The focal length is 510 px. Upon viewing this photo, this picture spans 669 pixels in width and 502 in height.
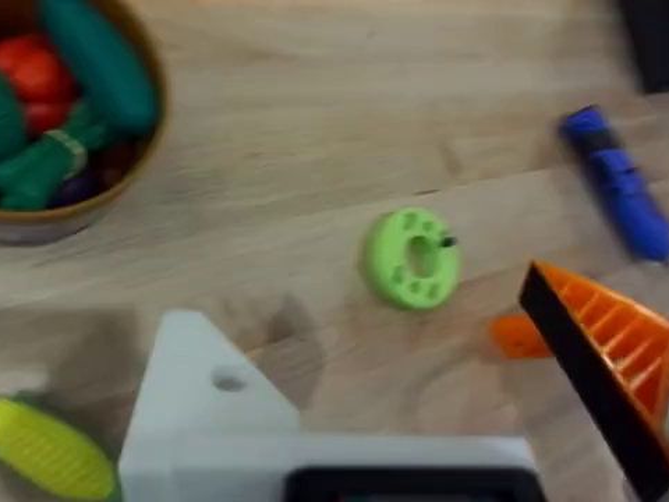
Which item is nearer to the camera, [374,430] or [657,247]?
[374,430]

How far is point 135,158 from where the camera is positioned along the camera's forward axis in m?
0.279

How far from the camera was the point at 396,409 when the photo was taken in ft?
1.403

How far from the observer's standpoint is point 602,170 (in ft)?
1.999

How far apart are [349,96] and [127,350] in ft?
0.953

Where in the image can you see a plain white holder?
(202, 398)

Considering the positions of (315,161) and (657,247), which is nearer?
(315,161)

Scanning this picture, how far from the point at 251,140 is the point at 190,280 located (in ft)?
0.413

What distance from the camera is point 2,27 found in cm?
27.2

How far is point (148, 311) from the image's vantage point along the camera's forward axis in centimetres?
33.7

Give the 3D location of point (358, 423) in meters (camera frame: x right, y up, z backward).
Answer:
(0.019, -0.137, -0.406)

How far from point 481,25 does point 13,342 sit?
1.814 ft

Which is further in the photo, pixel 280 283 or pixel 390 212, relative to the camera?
pixel 390 212

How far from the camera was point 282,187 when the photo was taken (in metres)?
0.411

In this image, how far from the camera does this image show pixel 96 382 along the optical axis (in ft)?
1.023

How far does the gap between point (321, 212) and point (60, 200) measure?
21.5 cm

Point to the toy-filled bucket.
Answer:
(120, 166)

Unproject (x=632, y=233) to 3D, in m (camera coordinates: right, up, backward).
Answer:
(0.348, 0.020, -0.625)

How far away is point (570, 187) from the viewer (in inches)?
24.18
